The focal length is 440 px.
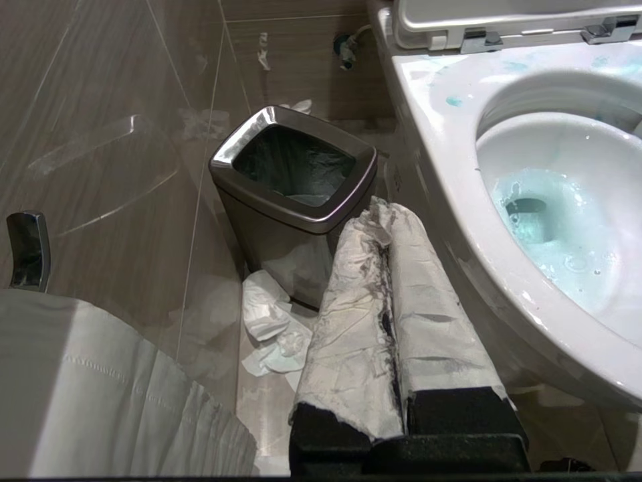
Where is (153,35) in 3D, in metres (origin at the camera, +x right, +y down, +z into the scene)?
(-0.195, -0.241, 0.517)

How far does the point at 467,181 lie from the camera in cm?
46.4

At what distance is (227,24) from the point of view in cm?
94.4

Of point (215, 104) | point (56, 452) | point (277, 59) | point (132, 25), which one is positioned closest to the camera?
point (56, 452)

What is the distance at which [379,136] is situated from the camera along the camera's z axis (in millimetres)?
1139

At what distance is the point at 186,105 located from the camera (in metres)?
0.620

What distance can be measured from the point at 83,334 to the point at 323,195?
62.1 centimetres

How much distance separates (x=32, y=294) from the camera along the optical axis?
18.1 cm

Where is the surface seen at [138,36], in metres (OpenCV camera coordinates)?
(-0.192, -0.217, 0.470)

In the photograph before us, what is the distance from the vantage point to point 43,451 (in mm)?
155

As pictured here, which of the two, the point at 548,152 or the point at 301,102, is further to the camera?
the point at 301,102

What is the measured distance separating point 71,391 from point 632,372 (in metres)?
0.385

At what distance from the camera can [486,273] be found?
0.402m

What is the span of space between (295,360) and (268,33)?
69.7cm

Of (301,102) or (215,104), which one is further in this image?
(301,102)

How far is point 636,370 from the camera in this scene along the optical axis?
334 millimetres

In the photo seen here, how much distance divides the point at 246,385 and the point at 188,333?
252mm

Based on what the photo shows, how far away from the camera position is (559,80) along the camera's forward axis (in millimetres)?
562

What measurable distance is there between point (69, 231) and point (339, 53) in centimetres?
81.7

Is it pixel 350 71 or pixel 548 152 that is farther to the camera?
pixel 350 71

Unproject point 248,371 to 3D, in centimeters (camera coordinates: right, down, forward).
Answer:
(-12.3, 22.5, 75.6)

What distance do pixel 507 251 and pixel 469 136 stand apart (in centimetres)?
16.2

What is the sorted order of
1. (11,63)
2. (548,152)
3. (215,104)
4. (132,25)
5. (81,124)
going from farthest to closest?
(215,104), (548,152), (132,25), (81,124), (11,63)
